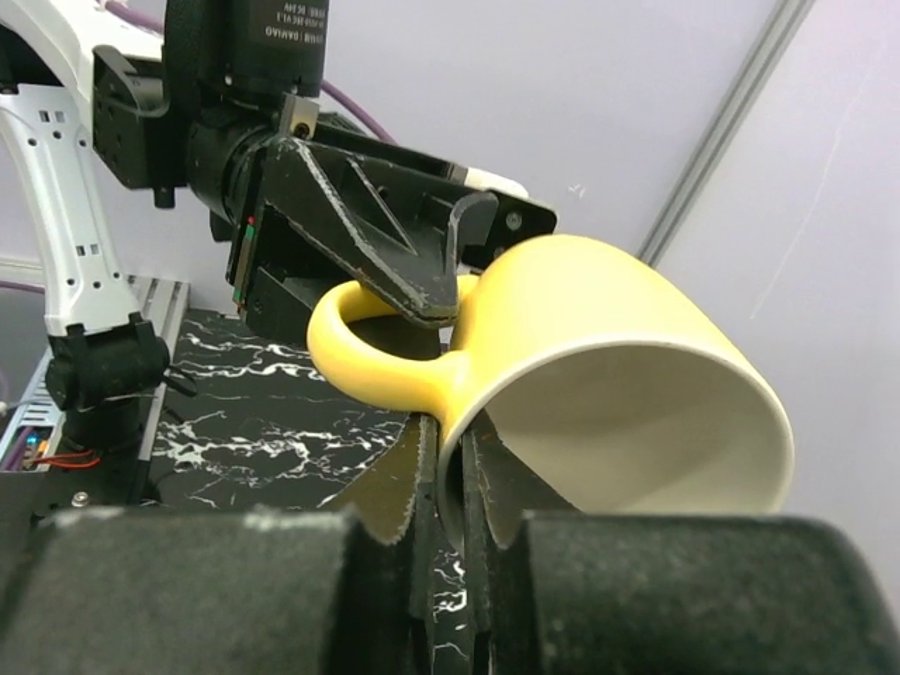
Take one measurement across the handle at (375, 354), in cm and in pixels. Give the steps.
Real size ≈ 3.9 cm
Edge pixels: (313, 312), (444, 400)
Size in pixels = √((444 − 313)² + (400 − 312)²) = 158 px
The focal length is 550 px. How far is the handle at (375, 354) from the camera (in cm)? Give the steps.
Depth = focal length × real size / size in pixels = 550 × 3.9 / 158 = 13.6 cm
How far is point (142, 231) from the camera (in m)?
0.749
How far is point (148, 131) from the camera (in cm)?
25.9
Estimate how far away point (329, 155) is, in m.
0.179
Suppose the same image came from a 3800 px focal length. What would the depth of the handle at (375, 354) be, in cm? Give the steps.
Depth = focal length × real size / size in pixels = 3800 × 3.9 / 158 = 93.8 cm
